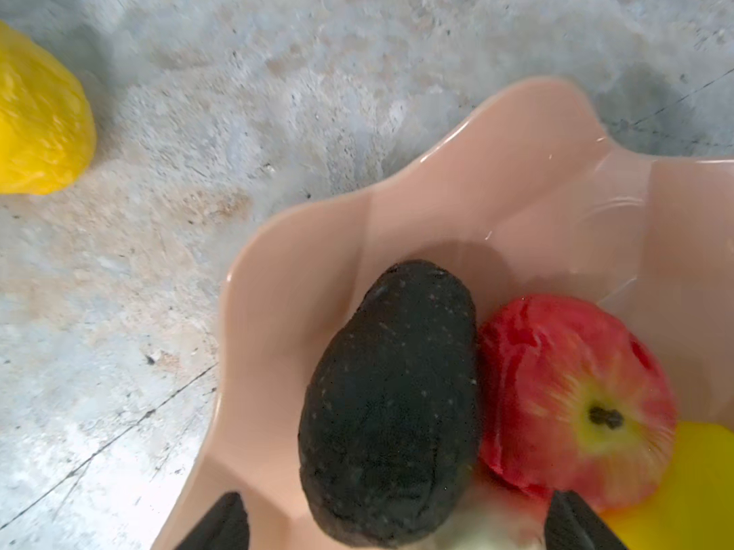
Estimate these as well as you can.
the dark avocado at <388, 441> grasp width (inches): 1.9
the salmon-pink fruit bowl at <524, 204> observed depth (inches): 6.8
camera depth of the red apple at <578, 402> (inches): 5.3
